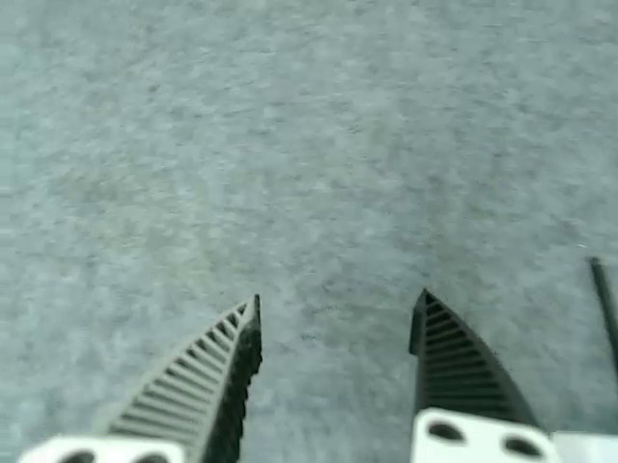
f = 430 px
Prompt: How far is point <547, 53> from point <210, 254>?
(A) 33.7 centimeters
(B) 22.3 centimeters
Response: B

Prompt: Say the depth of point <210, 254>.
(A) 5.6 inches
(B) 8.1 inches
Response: B

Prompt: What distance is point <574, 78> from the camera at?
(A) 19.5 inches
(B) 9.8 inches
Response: B

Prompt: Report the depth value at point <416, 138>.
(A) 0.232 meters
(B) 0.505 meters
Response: A

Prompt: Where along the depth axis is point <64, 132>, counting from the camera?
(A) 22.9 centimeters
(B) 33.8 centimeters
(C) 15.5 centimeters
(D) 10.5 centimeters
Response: A

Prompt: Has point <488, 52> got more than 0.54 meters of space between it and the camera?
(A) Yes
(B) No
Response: B

